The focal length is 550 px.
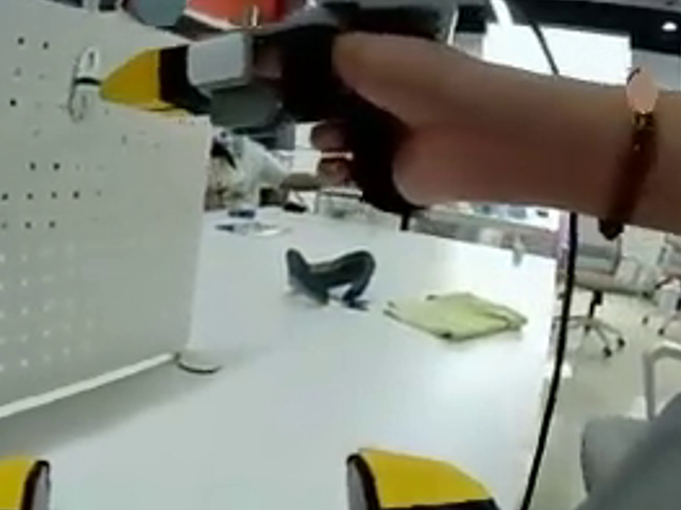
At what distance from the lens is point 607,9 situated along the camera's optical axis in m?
4.83

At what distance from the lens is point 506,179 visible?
207 mm

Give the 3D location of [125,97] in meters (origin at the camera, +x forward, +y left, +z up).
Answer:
(0.252, 0.106, 0.080)

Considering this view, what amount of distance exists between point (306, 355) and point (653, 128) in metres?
0.61

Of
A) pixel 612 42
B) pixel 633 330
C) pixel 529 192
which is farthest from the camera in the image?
pixel 612 42

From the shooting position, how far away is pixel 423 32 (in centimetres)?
23.8

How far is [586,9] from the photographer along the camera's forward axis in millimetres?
4895

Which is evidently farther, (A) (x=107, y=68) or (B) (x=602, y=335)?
(B) (x=602, y=335)

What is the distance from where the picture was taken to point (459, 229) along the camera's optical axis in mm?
3499

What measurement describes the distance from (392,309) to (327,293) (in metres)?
0.12

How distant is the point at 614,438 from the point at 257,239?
41.55 inches

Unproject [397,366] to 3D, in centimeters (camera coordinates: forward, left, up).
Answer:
(74.1, -8.2, -15.1)

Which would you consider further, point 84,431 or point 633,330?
point 633,330

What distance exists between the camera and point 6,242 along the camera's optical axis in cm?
38.8

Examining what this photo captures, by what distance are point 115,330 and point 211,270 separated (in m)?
0.57

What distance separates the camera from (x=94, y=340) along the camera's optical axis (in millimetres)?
511

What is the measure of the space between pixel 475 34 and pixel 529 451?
18.321 ft

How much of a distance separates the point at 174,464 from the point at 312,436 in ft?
0.48

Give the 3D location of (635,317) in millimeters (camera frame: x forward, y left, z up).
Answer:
(4488, -2750, -604)

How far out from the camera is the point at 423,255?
65.02 inches

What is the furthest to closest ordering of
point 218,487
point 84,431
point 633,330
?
point 633,330 > point 84,431 > point 218,487

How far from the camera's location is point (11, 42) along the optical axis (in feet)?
1.14

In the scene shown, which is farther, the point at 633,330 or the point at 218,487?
the point at 633,330
